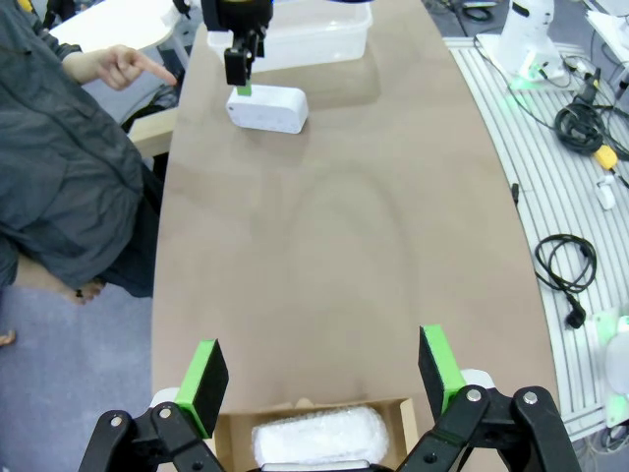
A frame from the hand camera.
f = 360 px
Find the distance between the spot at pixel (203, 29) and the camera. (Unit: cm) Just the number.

80.7

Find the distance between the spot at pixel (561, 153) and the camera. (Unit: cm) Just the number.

70.0

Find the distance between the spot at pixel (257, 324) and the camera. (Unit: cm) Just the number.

49.8

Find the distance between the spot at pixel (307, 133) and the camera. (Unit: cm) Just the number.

61.9

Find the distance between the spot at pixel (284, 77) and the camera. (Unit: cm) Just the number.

68.3

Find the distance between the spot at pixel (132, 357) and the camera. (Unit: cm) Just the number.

142.1

